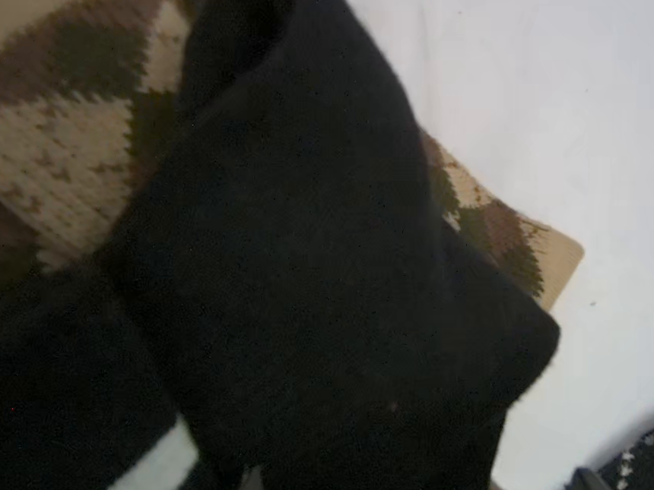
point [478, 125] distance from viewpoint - 15.2 cm
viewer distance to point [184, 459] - 8.9 cm
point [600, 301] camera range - 14.1 cm
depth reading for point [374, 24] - 15.6 cm
